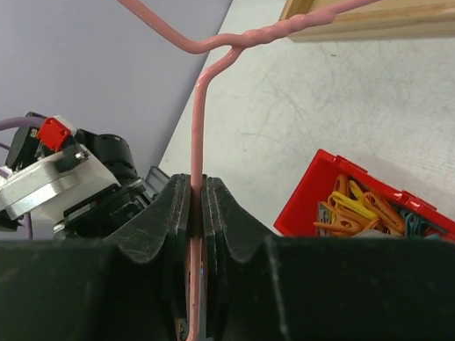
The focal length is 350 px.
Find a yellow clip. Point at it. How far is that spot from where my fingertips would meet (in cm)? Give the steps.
Where the fingertips would meet: pixel (190, 177), depth: about 14.9 cm
Yellow clip: pixel (338, 198), depth: about 43.4 cm
Ahead = object depth - fingertip depth = 43.4 - 14.9 = 28.5 cm
Right of the fingertips: about 18.0 cm
Down from the fingertips: about 6.3 cm
Distance = sqrt(ahead^2 + right^2 + down^2) = sqrt(28.5^2 + 18.0^2 + 6.3^2) = 34.3 cm
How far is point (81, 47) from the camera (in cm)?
75.9
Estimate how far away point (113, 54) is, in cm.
79.6
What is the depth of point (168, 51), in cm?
85.8
